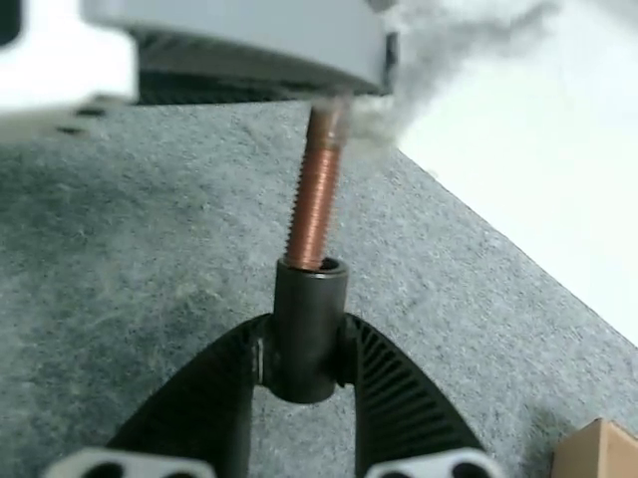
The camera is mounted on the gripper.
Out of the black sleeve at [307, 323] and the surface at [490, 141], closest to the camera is the black sleeve at [307, 323].
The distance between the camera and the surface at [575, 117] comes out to 0.392 m.
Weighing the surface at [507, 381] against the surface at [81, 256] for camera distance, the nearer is the surface at [81, 256].
